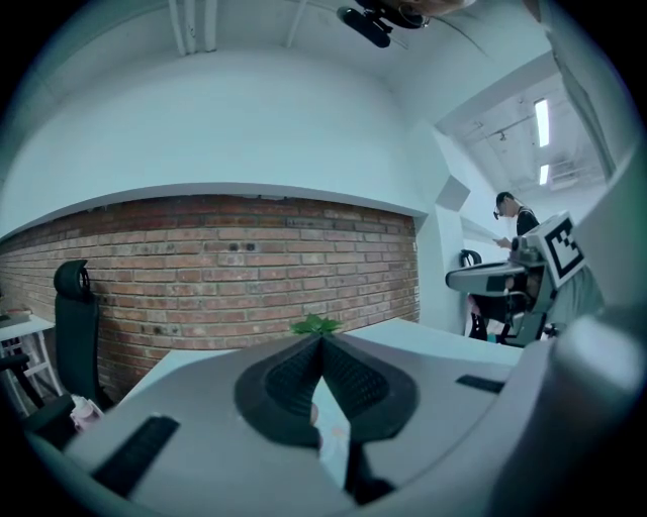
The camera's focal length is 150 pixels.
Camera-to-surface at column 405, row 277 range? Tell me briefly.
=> Roughly 93.7 centimeters from the viewpoint.
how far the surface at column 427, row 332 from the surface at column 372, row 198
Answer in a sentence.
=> It comes to 71.3 centimeters.
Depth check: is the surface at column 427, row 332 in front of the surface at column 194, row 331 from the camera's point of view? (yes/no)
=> No
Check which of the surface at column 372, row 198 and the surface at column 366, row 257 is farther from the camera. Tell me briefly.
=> The surface at column 366, row 257.
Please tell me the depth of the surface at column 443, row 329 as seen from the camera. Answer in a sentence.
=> That's 80.2 centimeters.
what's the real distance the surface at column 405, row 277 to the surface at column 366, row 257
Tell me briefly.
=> About 35.1 centimeters.
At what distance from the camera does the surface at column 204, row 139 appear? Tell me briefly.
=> Around 44.1 centimeters.
